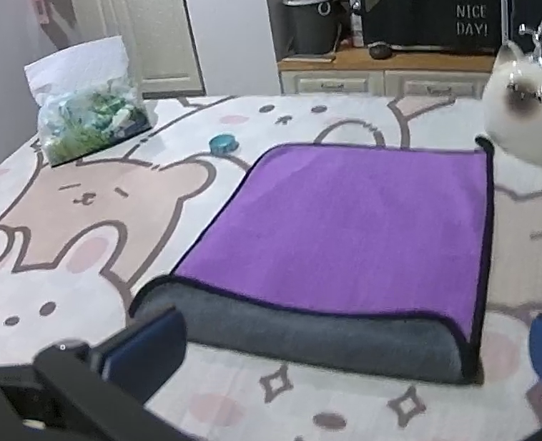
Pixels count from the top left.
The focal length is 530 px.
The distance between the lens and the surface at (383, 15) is 217 cm.
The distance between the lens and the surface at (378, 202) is 55 cm.
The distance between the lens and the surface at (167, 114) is 85 cm.
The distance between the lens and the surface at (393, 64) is 220 cm.
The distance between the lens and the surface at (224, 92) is 262 cm.
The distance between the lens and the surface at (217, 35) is 243 cm.
